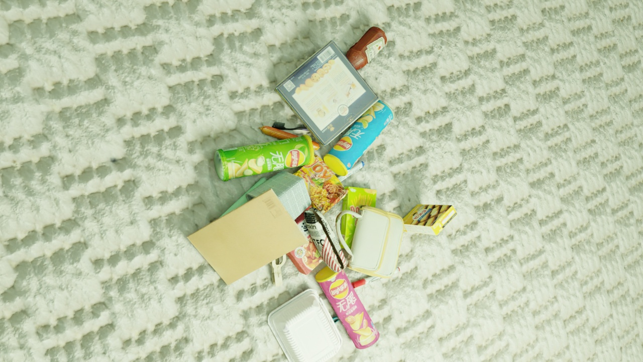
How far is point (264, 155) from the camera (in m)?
0.998
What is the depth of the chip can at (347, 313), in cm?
112.4
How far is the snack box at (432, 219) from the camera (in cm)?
119.7
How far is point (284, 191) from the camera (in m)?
0.989
